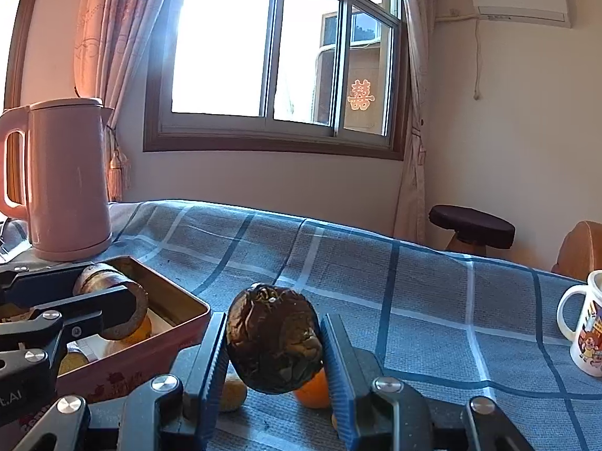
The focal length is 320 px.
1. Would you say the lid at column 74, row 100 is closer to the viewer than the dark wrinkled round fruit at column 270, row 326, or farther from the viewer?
farther
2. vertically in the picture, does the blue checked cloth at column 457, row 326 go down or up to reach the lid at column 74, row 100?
up
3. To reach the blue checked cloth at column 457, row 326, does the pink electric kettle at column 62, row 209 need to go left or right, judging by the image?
right
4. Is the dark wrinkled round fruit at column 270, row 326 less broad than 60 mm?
Yes.
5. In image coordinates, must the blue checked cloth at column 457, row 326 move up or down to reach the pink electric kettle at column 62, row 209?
up
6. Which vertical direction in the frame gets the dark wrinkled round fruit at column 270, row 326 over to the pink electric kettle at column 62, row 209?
up
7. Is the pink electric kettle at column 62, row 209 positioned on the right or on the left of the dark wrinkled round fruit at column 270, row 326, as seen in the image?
left
